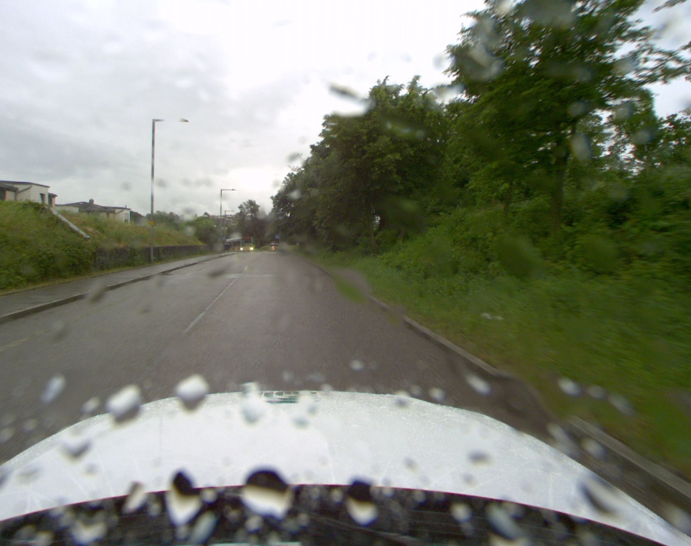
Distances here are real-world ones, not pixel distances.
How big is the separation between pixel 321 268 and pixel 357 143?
6.04 meters

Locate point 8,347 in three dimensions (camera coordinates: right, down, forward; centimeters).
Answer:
(-481, 108, 521)

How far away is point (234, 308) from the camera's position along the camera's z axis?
8.21 meters

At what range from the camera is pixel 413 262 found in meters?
12.8

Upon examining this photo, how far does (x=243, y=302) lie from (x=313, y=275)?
688cm

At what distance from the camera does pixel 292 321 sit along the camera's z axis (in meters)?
7.11

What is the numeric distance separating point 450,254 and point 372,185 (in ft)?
29.3

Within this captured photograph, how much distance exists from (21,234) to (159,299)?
20.2 feet

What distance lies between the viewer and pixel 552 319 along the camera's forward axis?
19.9ft

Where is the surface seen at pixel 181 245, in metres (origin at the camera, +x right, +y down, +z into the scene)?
(-13.23, -2.12, 30.98)

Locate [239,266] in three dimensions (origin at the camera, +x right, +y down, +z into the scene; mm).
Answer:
(-5713, -331, 21037)

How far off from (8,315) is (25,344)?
8.96 ft

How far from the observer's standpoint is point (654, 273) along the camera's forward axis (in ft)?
19.9

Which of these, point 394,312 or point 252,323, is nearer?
point 252,323

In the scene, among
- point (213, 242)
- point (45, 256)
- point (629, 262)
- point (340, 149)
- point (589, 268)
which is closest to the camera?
point (629, 262)

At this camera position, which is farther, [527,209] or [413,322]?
[527,209]

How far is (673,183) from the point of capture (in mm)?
9038

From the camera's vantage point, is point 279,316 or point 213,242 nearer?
point 279,316

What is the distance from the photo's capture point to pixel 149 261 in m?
21.4

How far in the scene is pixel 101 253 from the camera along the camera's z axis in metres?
15.9

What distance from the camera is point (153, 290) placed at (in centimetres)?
1108

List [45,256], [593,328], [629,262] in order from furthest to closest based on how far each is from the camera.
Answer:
[45,256], [629,262], [593,328]

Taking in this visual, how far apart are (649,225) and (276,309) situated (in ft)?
22.9
